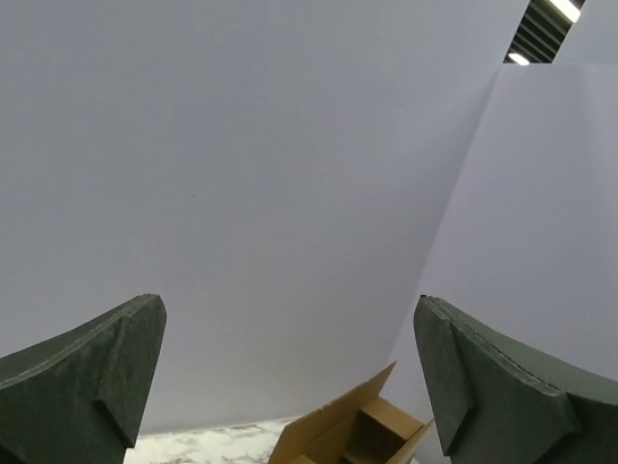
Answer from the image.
Could you estimate how far the surface at (252, 446) is from the camera? Round it.

0.92 metres

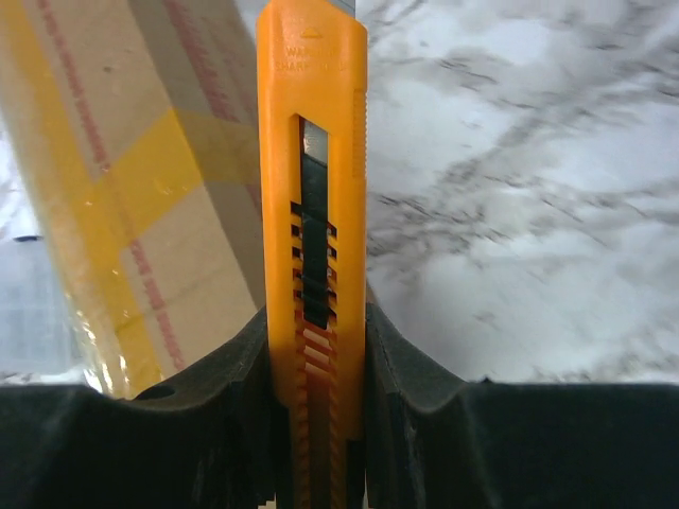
Could you estimate how far the surface at (483, 151) is from the camera? Round it.

0.28 metres

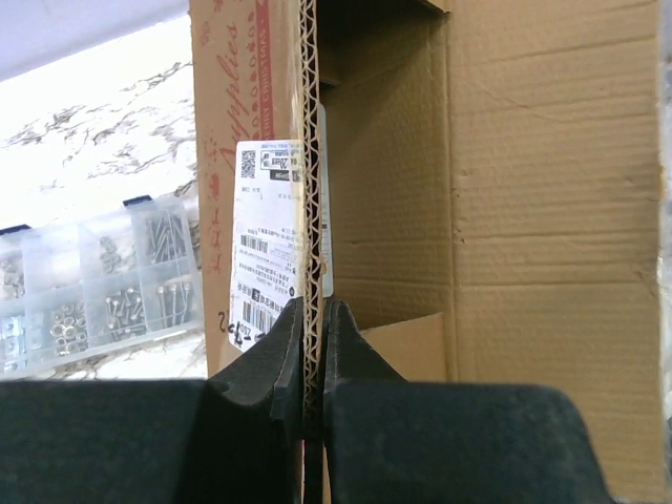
Could you estimate how far the surface at (254, 231) is from the camera? Round it.

0.16 metres

